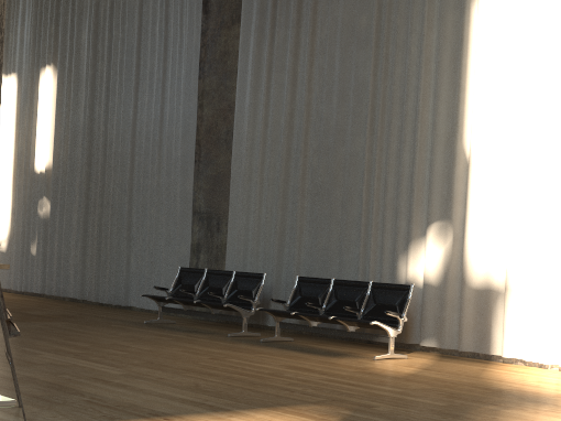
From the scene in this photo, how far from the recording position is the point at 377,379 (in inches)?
346

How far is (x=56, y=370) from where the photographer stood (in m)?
7.97

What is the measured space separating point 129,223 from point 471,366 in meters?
7.36

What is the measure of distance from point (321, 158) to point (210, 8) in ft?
12.0

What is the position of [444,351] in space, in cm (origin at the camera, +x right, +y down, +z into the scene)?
(196, 168, 1167)

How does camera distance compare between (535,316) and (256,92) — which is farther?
(256,92)

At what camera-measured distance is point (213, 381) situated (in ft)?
26.0

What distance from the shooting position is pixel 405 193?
1206 cm

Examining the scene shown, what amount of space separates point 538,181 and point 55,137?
10043mm

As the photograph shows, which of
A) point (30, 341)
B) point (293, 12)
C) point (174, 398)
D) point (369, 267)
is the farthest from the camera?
point (293, 12)

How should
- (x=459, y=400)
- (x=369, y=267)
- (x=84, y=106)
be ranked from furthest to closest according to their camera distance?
(x=84, y=106) → (x=369, y=267) → (x=459, y=400)

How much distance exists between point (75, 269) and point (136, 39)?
167 inches

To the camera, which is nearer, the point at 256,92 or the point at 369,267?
the point at 369,267

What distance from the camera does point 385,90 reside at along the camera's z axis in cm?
1240

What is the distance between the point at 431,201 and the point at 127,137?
6.51 m

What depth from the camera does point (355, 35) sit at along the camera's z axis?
42.1 feet

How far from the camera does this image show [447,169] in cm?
1166

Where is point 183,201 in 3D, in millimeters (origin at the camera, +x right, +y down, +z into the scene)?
(-1534, -142, 15149)

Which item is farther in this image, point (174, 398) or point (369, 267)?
point (369, 267)

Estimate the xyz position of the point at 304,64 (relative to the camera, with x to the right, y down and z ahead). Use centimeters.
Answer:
(31, -200, 1351)

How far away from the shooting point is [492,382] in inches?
359

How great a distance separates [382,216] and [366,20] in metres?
2.55

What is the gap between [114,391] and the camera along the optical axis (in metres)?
7.04
